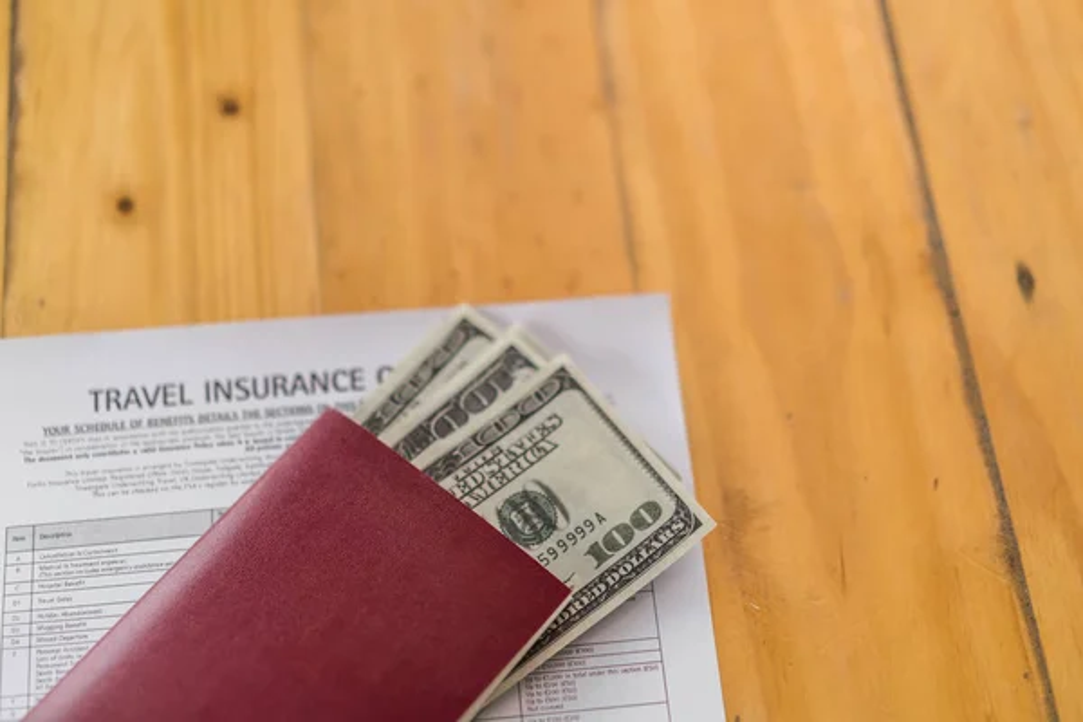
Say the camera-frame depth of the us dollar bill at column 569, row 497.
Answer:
Approximately 18.5 inches.
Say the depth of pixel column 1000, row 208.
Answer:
Approximately 20.3 inches.
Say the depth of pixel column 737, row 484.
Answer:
Approximately 19.2 inches.
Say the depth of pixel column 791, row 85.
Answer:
Approximately 20.8 inches.
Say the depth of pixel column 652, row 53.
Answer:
Approximately 20.9 inches.
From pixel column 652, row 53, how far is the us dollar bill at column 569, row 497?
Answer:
Approximately 6.0 inches.
